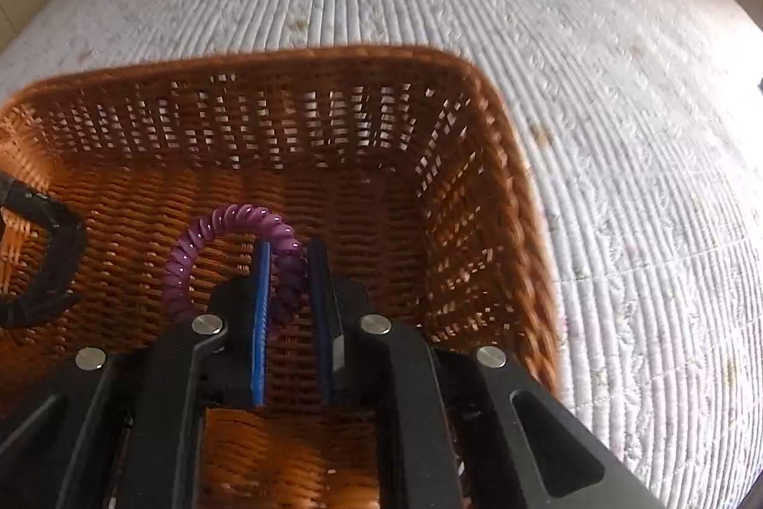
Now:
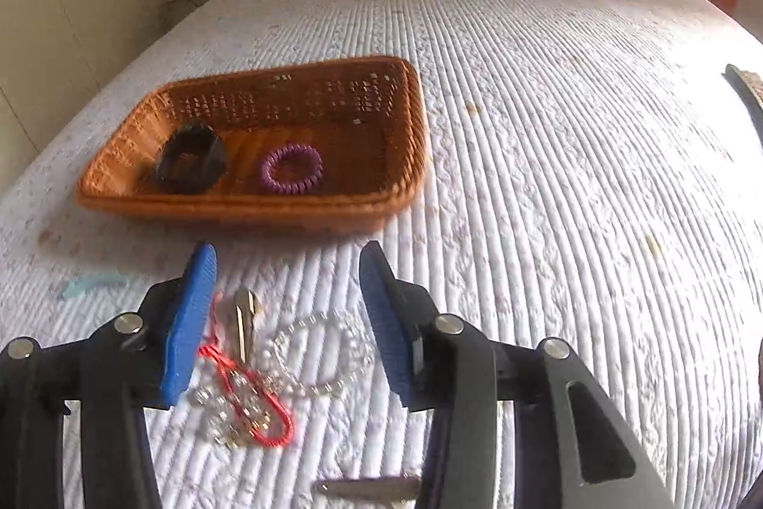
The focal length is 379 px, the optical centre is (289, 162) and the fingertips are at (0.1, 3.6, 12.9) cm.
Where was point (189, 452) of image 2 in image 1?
out of view
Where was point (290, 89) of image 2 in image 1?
[235, 98]
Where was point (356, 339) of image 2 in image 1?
out of view
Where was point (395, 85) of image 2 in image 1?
[449, 111]
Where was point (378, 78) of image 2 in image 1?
[411, 92]
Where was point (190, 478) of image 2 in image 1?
out of view
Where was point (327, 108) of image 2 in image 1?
[307, 138]
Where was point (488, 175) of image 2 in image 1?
[580, 286]
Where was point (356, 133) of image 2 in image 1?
[364, 192]
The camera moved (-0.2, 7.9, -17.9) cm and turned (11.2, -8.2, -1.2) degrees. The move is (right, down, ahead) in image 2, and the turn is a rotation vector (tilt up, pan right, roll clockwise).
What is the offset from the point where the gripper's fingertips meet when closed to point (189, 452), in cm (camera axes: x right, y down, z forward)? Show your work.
Match in image 1: out of view, so can't triangulate
Depth ~ 16.9 cm
Right of the camera ~ -5.9 cm
Down from the camera ~ 17.2 cm
Offset = (right, down, depth) - fingertips = (-5.9, 17.2, 16.9) - (0.1, 3.6, 12.9) = (-6.0, 13.6, 4.0) cm
Would closing now pinch that exact spot? no
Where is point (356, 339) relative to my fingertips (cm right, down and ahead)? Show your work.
Match in image 1: out of view, so can't triangulate
Depth ~ 21.0 cm
Right of the camera ~ 4.0 cm
Down from the camera ~ 10.8 cm
Offset = (right, down, depth) - fingertips = (4.0, 10.8, 21.0) - (0.1, 3.6, 12.9) = (3.9, 7.2, 8.1) cm
Would closing now pinch that exact spot? no
